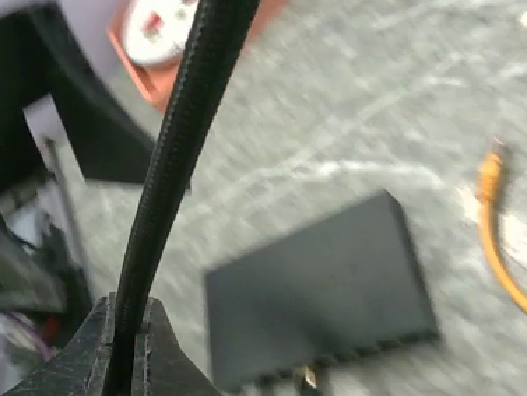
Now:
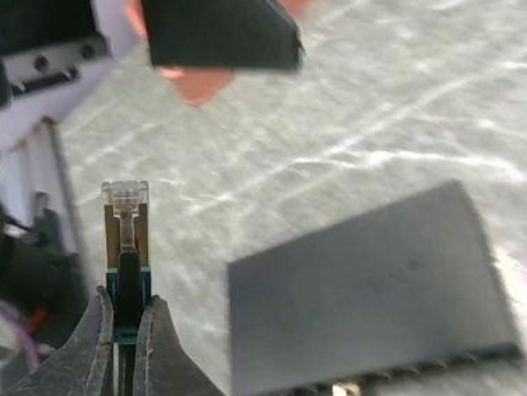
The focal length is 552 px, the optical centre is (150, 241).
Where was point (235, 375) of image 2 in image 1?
[215, 368]
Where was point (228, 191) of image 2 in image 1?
[206, 203]
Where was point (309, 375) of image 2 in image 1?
[274, 365]
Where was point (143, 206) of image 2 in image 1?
moved
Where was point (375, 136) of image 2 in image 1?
[325, 149]
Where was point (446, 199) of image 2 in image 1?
[378, 207]
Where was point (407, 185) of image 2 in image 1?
[351, 192]
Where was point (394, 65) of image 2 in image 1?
[340, 82]
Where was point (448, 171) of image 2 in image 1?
[383, 179]
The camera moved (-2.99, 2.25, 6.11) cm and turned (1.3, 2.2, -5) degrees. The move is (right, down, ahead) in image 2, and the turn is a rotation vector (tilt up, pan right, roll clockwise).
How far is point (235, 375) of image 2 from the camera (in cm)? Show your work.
Same point in image 1: (215, 368)
Lens distortion: small
Without the rotation = (215, 368) rotated by (-1.3, -2.2, 5) degrees = (182, 385)
Disparity in x = 182 - 235 = -53 px
Pixels from centre = 182 - 150 = 32 px
Depth = (focal length * move right - pixels from centre * move ahead) / disparity = (552 * (-2.99) - 32 * 6.11) / (-53) = (-1650.48 - 195.52) / (-53) = -1846 / (-53) = 34.8 cm
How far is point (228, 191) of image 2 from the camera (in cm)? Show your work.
Same point in image 1: (206, 203)
Lens distortion: small
Without the rotation = (206, 203) rotated by (-1.3, -2.2, 5) degrees = (187, 220)
Disparity in x = 187 - 228 = -41 px
Pixels from centre = 187 - 150 = 37 px
Depth = (focal length * move right - pixels from centre * move ahead) / disparity = (552 * (-2.99) - 37 * 6.11) / (-41) = (-1650.48 - 226.07) / (-41) = -1876.55 / (-41) = 45.8 cm
